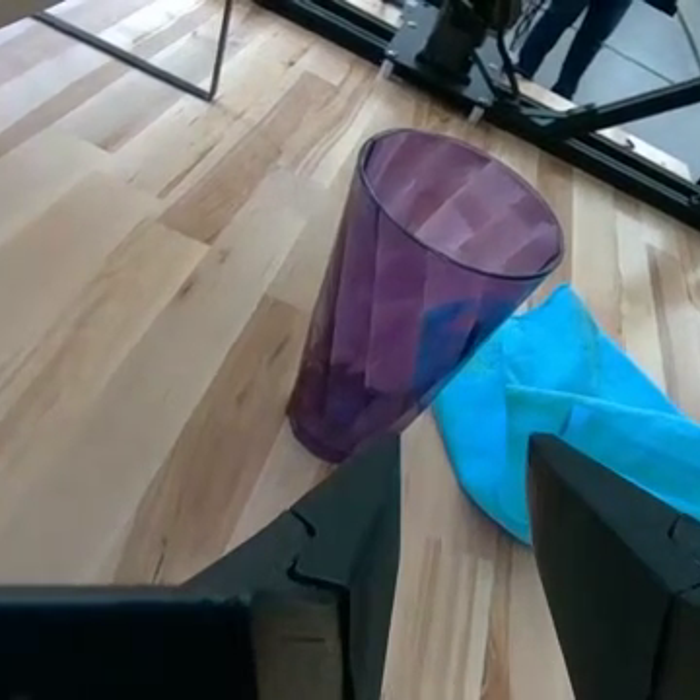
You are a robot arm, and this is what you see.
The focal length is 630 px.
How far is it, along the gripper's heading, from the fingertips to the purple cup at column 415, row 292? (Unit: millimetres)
137 millimetres
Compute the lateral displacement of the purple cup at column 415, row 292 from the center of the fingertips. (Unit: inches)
Left 0.4 inches
